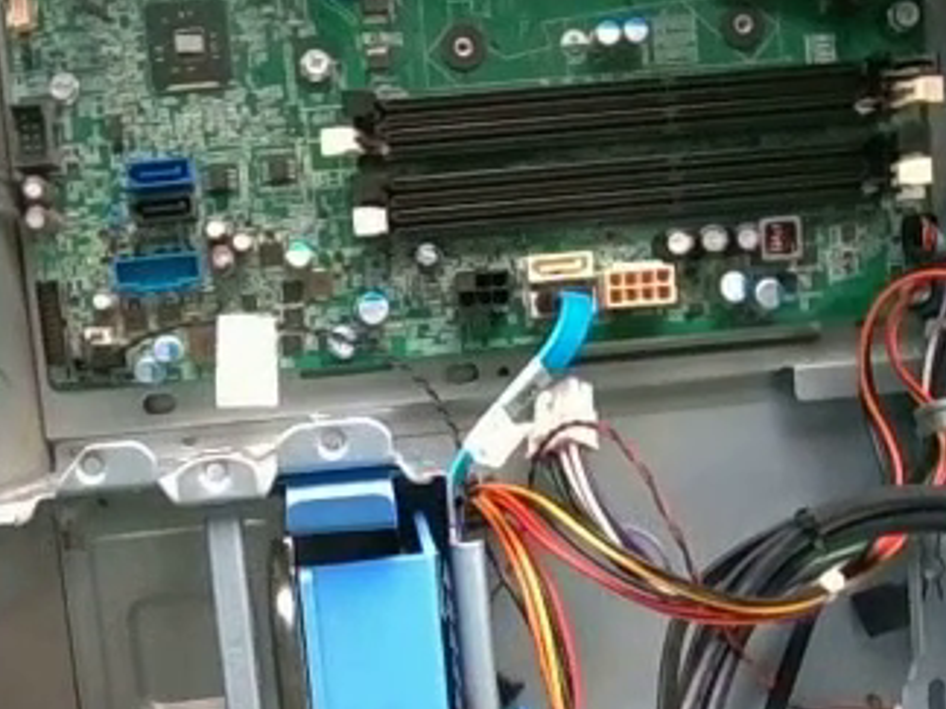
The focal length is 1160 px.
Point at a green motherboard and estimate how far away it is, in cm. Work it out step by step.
Location: (287, 24)
Edges: (11, 100), (920, 39)
Span in pixels = sqrt((920 - 11)**2 + (100 - 39)**2) = 911 px
Actual span ~ 24.7 cm
Depth = focal length * actual span / span in pixels = 1160 * 24.7 / 911 = 31.5 cm
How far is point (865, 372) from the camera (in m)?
0.313
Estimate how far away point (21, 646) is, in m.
0.283
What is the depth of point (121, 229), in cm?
31.2
